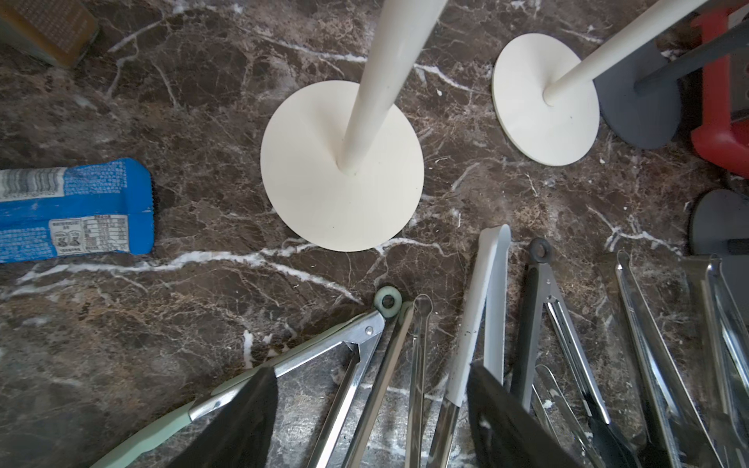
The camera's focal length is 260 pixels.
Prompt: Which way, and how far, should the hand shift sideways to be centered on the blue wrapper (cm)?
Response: left 19.2

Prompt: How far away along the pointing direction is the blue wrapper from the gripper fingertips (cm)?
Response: 9.4

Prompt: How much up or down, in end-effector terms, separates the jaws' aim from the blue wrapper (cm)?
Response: up 2.4

